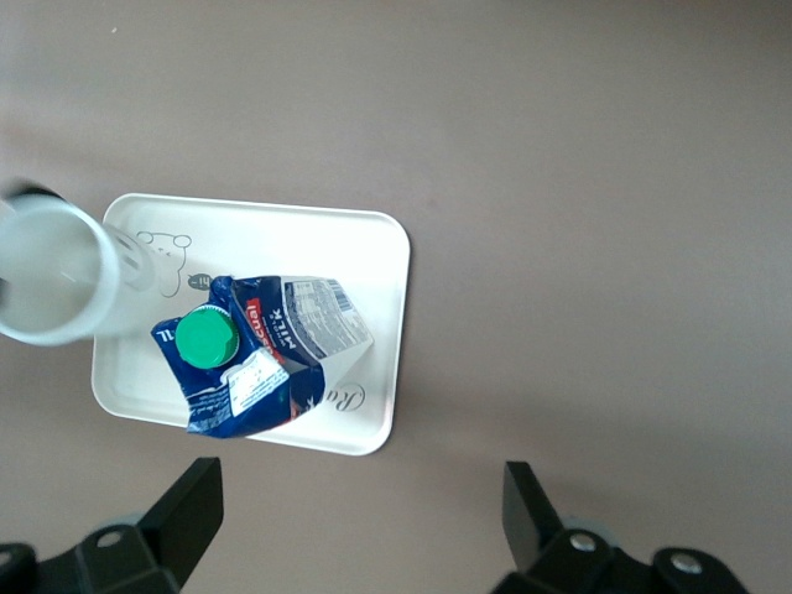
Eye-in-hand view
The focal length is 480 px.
What sideways direction in this view does the green cap at [207, 334] need to be moved for it to be in line with the gripper?
Answer: Right
Is the tray at [207, 240] at a distance of more than 15 cm from the gripper's fingertips, in a straight line? Answer yes or no.
Answer: Yes
Toward the tray at [207, 240], does the green cap at [207, 334] need to move up or down in the image?
Answer: Up
To be at the tray at [207, 240], must the green cap at [207, 334] go farther from the camera or closer to it?
Answer: Farther
